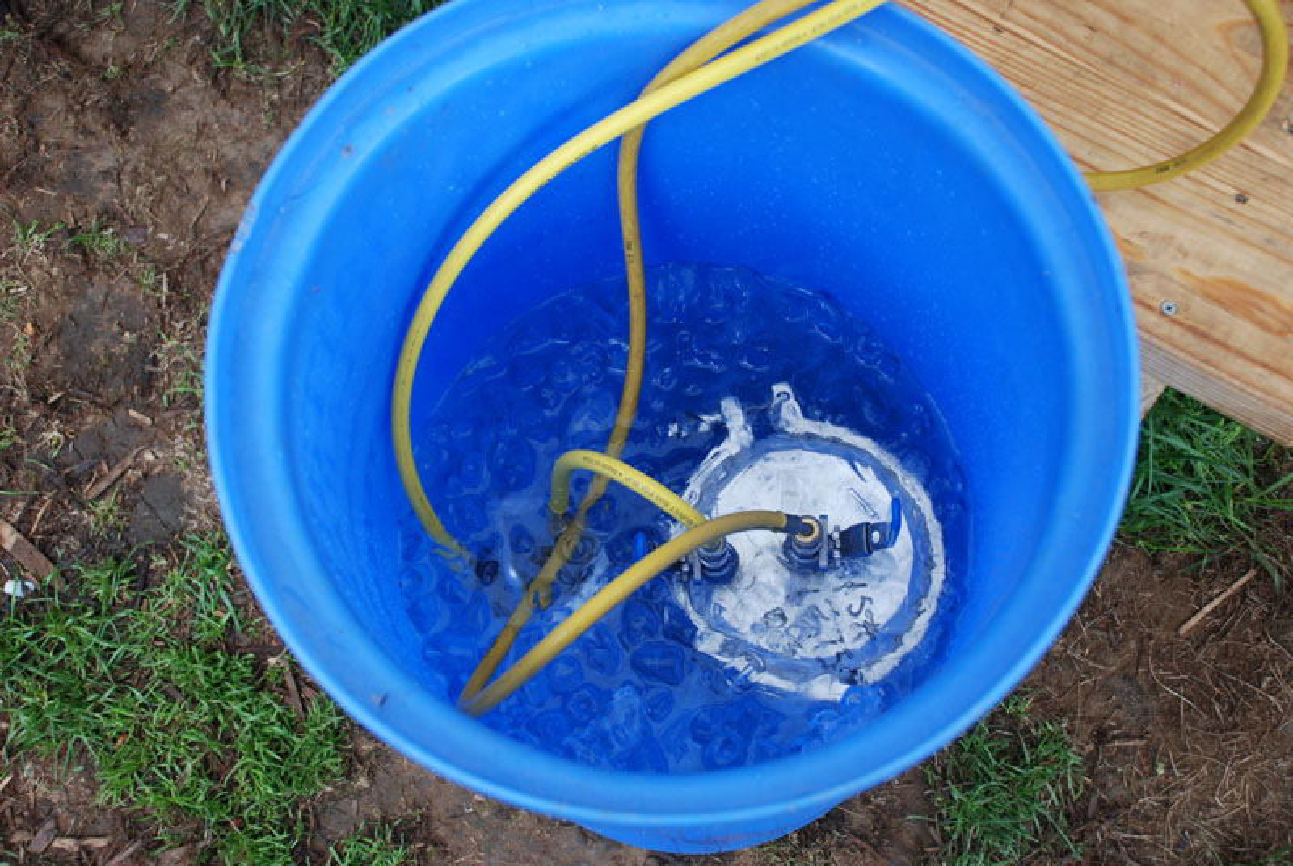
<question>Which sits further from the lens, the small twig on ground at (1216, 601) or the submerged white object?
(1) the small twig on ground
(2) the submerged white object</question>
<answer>1</answer>
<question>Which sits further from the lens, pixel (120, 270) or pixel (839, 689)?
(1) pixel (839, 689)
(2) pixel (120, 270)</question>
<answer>2</answer>
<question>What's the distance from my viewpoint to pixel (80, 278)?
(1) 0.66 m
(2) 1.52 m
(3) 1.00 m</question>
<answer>2</answer>
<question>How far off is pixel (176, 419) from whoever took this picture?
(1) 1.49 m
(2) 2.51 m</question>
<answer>1</answer>
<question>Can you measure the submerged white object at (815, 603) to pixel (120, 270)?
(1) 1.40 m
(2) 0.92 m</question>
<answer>2</answer>
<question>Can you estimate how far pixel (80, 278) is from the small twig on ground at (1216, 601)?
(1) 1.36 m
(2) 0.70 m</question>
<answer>1</answer>
